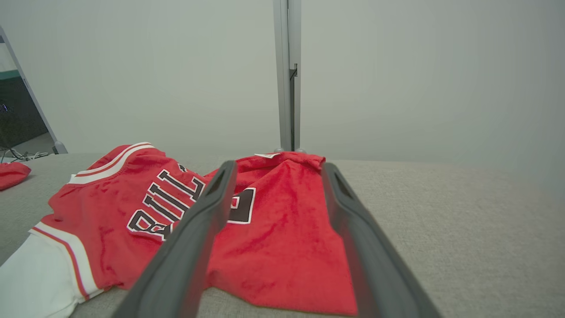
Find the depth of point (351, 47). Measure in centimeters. 55.2
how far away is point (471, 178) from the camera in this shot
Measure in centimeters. 33.3
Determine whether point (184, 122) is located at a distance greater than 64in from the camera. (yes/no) No
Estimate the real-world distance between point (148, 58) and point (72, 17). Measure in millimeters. 278
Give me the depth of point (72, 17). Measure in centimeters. 62.8
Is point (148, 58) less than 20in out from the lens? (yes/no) No
